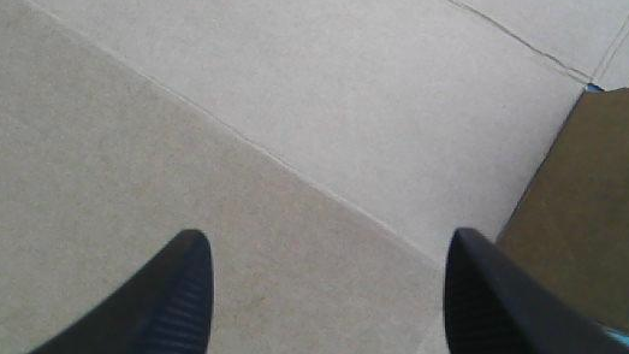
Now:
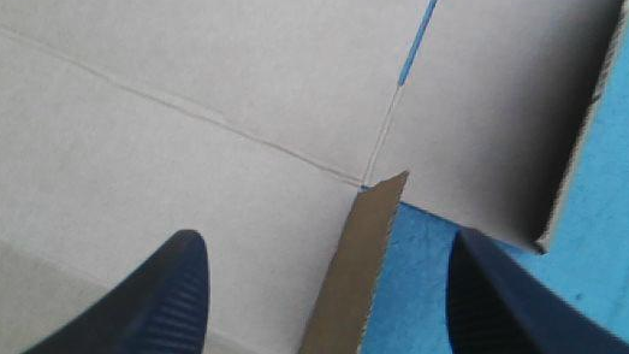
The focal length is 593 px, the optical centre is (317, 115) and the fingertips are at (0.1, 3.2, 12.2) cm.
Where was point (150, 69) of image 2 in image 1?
out of view
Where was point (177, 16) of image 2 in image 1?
out of view
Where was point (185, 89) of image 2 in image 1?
out of view
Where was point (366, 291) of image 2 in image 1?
out of view
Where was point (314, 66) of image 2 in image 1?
out of view
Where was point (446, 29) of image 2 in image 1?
out of view
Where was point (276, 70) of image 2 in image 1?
out of view
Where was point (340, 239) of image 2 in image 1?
[552, 146]
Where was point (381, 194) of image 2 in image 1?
out of view
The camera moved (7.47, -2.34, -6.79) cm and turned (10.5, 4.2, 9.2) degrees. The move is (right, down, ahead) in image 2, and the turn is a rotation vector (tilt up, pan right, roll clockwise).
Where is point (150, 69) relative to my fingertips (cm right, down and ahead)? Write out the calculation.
Match in image 1: out of view, so can't triangulate
Depth ≈ 35.2 cm
Right of the camera = (x − centre x) × depth / focal length = (150 − 317) × 35.2 / 593 = -9.9 cm
Down from the camera = (y − centre y) × depth / focal length = (69 − 115) × 35.2 / 593 = -2.7 cm
From the fingertips = (right, down, depth) − fingertips = (-9.9, -2.7, 35.2) − (0.1, 3.2, 12.2) = (-10.0, -5.9, 23.0) cm
Between the fingers? no
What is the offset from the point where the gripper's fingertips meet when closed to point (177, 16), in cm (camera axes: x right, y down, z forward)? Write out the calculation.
Match in image 1: out of view, so can't triangulate
Depth ≈ 35.6 cm
Right of the camera = (x − centre x) × depth / focal length = (177 − 317) × 35.6 / 593 = -8.4 cm
Down from the camera = (y − centre y) × depth / focal length = (16 − 115) × 35.6 / 593 = -5.9 cm
From the fingertips = (right, down, depth) − fingertips = (-8.4, -5.9, 35.6) − (0.1, 3.2, 12.2) = (-8.5, -9.1, 23.4) cm
Between the fingers? no
